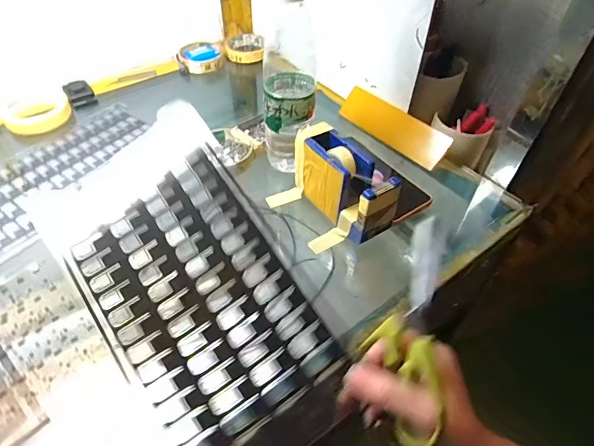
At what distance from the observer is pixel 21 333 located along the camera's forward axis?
1.219ft

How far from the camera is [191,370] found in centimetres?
29.5

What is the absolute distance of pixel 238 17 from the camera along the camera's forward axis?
82.3cm

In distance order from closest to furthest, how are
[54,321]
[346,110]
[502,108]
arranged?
[54,321], [502,108], [346,110]

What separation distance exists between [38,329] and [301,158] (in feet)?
1.081

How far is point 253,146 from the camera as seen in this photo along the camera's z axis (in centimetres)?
56.0

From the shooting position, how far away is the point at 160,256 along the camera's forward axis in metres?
0.327

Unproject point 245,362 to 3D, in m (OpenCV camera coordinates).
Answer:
(-0.039, 0.107, 0.297)

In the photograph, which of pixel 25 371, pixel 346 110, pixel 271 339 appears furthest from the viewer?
pixel 346 110

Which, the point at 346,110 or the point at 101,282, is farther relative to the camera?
the point at 346,110

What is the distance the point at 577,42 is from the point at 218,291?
1.433 feet

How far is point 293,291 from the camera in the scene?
0.314 m

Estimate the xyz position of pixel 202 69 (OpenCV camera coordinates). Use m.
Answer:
(-0.175, -0.283, 0.745)

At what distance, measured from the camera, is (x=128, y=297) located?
315mm

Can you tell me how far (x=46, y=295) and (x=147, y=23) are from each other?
1.998 feet

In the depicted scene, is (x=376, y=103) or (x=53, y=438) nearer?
(x=53, y=438)

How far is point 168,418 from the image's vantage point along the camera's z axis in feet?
0.906

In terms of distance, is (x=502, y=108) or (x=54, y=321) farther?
(x=502, y=108)

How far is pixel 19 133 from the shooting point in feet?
1.959

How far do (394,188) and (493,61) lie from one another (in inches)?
12.45

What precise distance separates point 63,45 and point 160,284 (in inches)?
26.05

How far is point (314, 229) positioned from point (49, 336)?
42.4 centimetres

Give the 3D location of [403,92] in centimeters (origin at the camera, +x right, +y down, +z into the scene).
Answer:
(15.3, -18.7, 58.3)
